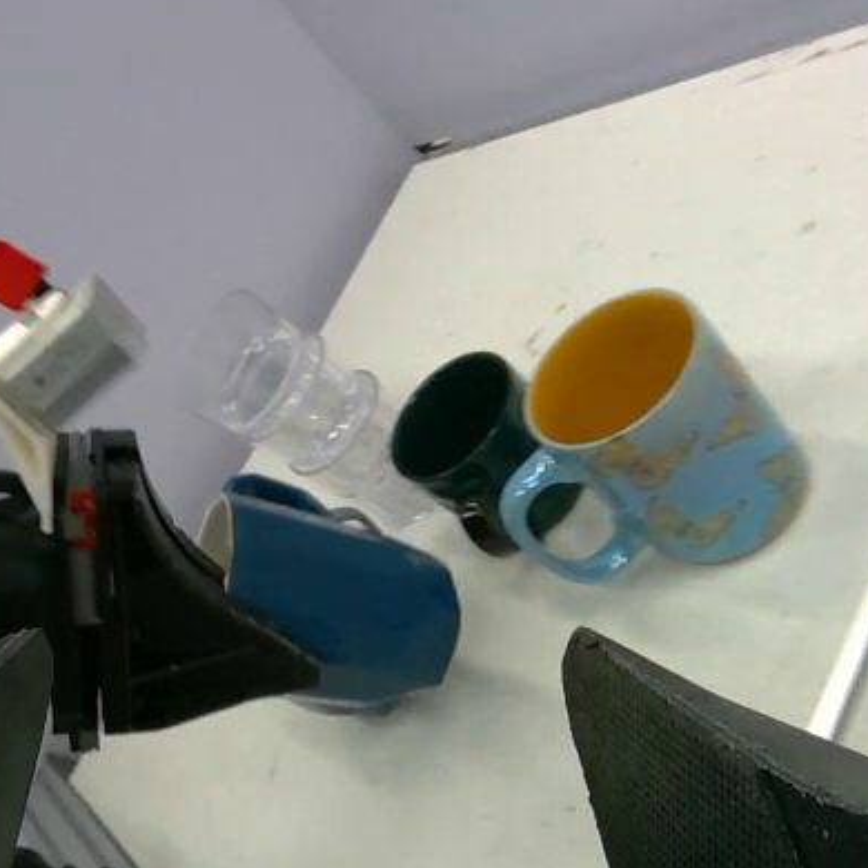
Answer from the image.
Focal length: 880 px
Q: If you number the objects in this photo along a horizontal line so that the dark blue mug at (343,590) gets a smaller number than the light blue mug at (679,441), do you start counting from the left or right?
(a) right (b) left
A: b
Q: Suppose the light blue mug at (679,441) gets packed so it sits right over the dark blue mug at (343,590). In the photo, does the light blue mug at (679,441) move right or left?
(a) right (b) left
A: b
